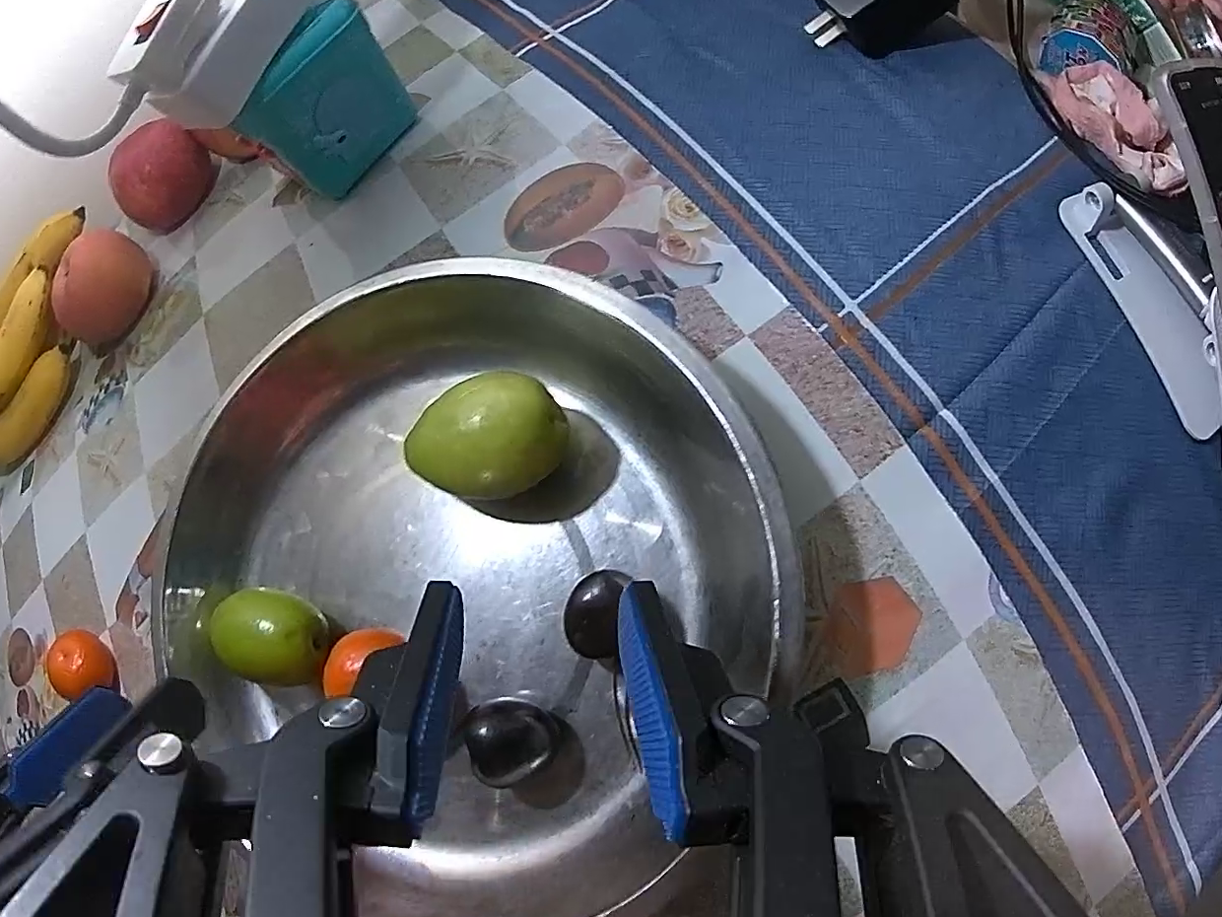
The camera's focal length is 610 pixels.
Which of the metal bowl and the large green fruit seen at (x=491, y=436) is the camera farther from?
metal bowl

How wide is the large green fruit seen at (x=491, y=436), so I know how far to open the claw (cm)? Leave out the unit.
4.7

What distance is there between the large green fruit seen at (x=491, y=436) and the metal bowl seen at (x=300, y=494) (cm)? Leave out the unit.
10.4

